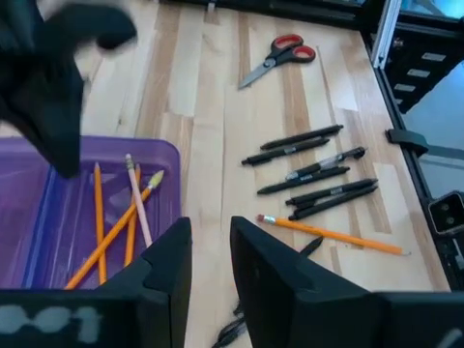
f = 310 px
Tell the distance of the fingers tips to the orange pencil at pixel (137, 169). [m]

Looks like 0.291 metres.

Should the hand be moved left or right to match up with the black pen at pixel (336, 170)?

Should be right.

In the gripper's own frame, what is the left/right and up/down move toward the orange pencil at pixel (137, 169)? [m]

You'd move 0.071 metres to the left and 0.069 metres down.

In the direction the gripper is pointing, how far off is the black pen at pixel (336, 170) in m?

0.309 metres.

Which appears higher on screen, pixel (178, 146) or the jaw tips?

In the camera image, pixel (178, 146) appears higher than the jaw tips.

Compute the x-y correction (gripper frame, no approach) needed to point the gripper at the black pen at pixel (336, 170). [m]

To line the gripper up with the black pen at pixel (336, 170) in its own frame, it should move 0.196 metres to the right and 0.082 metres down.

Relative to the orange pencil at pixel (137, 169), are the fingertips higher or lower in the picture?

In the picture, the fingertips appear lower than the orange pencil at pixel (137, 169).

